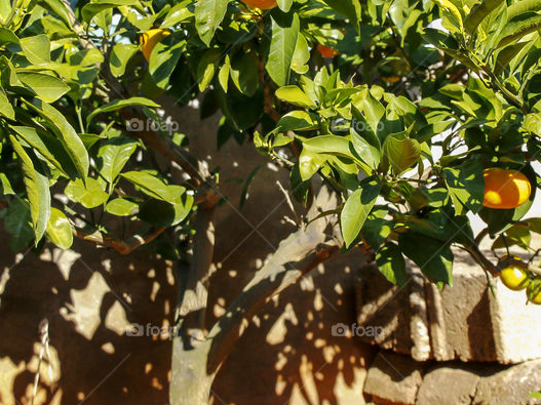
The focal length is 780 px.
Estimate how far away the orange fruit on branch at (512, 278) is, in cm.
218.9
